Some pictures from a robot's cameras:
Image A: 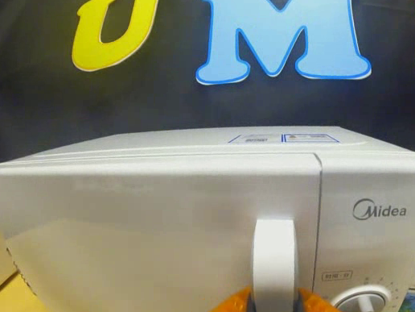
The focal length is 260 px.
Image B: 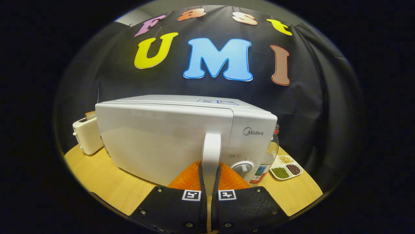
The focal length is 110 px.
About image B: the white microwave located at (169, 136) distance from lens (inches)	5.3
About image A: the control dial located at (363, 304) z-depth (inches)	4.1
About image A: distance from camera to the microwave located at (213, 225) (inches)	4.8
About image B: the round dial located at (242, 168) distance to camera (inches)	5.5
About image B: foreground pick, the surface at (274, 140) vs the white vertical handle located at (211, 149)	white vertical handle located at (211, 149)
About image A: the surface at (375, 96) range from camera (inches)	15.9
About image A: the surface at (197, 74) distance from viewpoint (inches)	20.4
